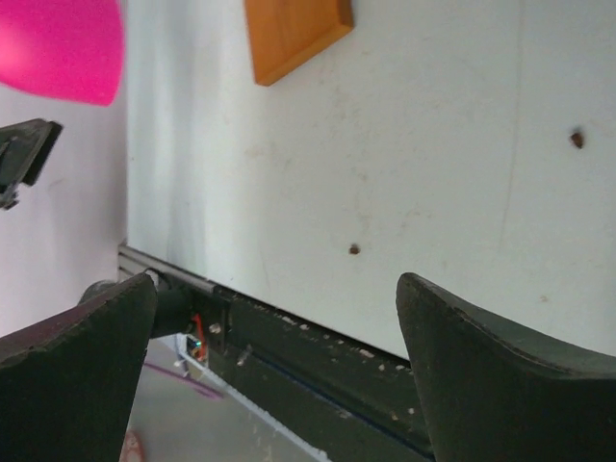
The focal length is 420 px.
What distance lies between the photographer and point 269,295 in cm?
45.2

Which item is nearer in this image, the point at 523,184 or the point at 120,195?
the point at 523,184

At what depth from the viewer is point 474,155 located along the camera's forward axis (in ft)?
0.94

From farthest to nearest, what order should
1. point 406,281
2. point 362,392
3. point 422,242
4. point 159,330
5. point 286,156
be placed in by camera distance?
point 159,330 → point 286,156 → point 362,392 → point 422,242 → point 406,281

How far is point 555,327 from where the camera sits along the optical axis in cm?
25.6

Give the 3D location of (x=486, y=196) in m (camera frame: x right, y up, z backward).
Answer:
(0.117, 0.022, -0.282)

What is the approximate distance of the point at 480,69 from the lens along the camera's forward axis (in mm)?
279

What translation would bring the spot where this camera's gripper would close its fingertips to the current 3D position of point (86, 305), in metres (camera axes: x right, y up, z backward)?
(-0.046, -0.002, 0.044)

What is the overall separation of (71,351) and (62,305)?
0.79 meters

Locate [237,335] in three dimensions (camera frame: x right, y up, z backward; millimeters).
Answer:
(-87, -127, -501)

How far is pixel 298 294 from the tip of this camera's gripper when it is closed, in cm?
27.4

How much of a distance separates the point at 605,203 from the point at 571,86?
0.07 metres

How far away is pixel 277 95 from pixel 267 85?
17 mm

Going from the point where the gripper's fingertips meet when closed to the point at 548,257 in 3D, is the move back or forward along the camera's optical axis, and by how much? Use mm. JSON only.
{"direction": "forward", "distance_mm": 108}

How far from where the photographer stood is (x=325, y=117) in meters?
0.38

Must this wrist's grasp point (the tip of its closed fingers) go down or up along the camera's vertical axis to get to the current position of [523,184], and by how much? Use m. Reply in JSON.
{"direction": "up", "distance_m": 0.047}

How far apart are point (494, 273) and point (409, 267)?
63mm

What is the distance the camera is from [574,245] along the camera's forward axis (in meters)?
0.25

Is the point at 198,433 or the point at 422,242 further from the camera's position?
the point at 198,433

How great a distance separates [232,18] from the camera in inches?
18.84

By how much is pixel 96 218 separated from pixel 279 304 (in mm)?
506

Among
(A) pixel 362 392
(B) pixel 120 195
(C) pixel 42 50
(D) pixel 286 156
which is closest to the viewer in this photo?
(C) pixel 42 50

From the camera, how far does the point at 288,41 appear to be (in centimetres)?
38.2

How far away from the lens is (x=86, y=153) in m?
0.74

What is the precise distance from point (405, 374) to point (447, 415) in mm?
237

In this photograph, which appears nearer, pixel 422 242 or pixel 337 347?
pixel 422 242

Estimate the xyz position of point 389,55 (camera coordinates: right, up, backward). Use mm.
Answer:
(63, 137, -329)
